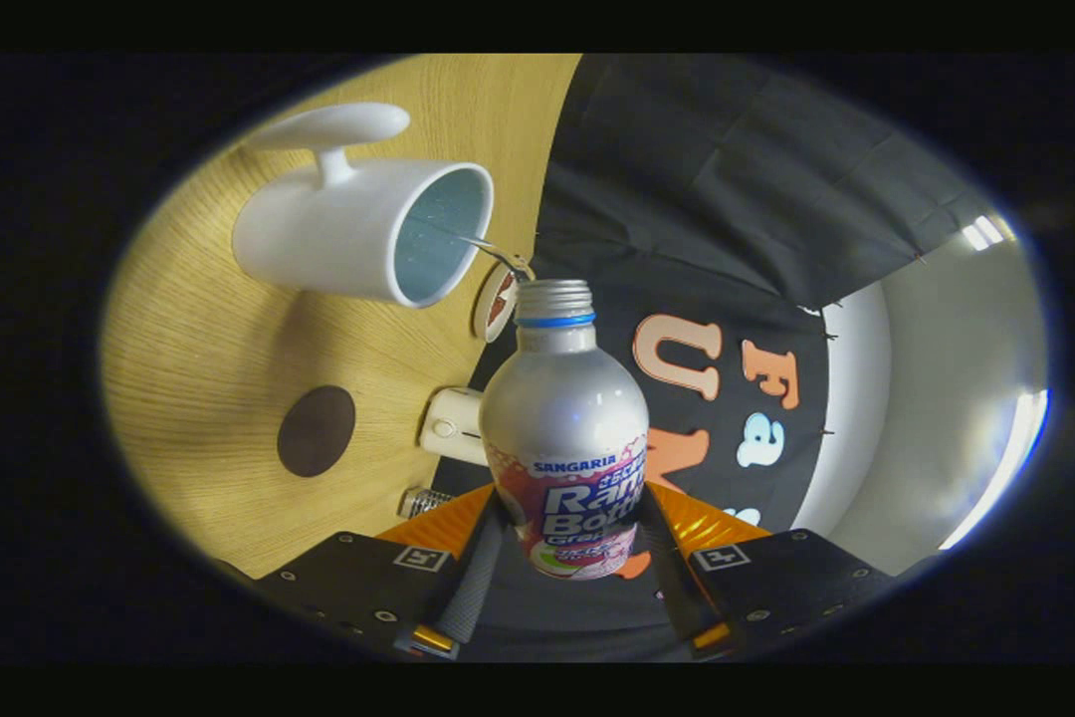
the bottle at column 561, row 404 real width ... 5.7 centimeters
the bottle at column 561, row 404 camera range ... 9.7 centimeters
